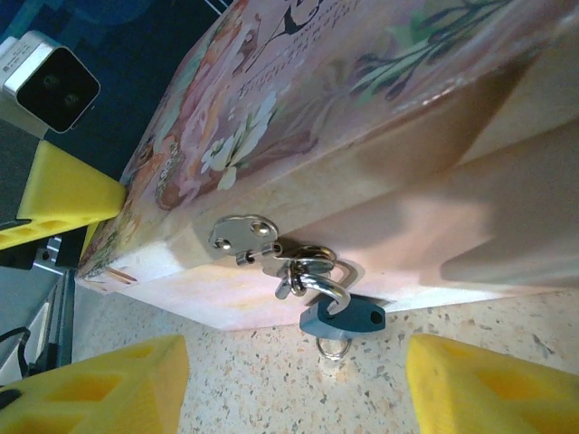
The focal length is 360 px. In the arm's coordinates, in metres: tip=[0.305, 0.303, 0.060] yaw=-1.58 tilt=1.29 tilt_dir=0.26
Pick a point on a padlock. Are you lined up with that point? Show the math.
Padlock: at (348, 318)
Going straight down, the gripper lands at: (395, 393)
Offset right in the picture ≈ 0.002 m
Offset up in the picture ≈ 0.018 m
Picture right, in the arm's axes = (cos(yaw), sin(yaw)) = (cos(-1.58), sin(-1.58)) = (-0.009, -1.000)
Picture up, in the arm's axes = (-sin(yaw), cos(yaw)) = (1.000, -0.009)
Move = offset right × picture right + offset up × picture up = 0.002 × (-0.009, -1.000) + 0.018 × (1.000, -0.009) = (0.018, -0.002) m
Goal = tip + move = (0.305, 0.303) + (0.018, -0.002) = (0.323, 0.301) m
Distance to move = √(0.018² + (-0.002)²) = 0.018 m
Lined up (within 0.02 m)? 0.018 < 0.02, so yes
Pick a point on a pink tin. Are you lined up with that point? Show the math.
Pink tin: at (298, 108)
Going straight down, the gripper lands at: (395, 393)
Offset right in the picture ≈ 0.034 m, ignoring height (the point only appears left of the landing spot because of the viewpoint)
Offset up in the picture ≈ 0.035 m
Picture right, in the arm's axes = (cos(yaw), sin(yaw)) = (cos(-1.58), sin(-1.58)) = (-0.009, -1.000)
Picture up, in the arm's axes = (-sin(yaw), cos(yaw)) = (1.000, -0.009)
Move = offset right × picture right + offset up × picture up = 0.034 × (-0.009, -1.000) + 0.035 × (1.000, -0.009) = (0.035, -0.034) m
Goal = tip + move = (0.305, 0.303) + (0.035, -0.034) = (0.340, 0.269) m
Distance to move = √(0.035² + (-0.034)²) = 0.049 m
Lined up (within 0.02 m)? 0.049 ≥ 0.02, so no
